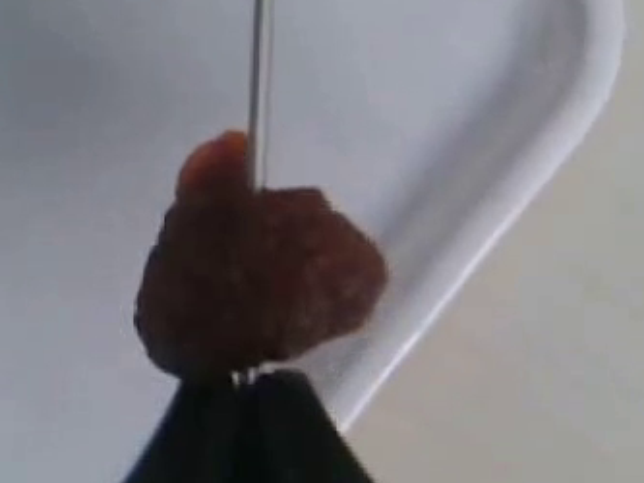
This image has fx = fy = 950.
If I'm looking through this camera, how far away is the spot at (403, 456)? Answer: 17.8 cm
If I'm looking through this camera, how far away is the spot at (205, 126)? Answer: 19.9 cm
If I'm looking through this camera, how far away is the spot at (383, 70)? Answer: 18.8 cm
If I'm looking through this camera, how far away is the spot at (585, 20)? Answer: 17.6 cm
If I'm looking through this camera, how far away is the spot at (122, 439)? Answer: 19.5 cm
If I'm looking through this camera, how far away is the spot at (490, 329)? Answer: 17.6 cm
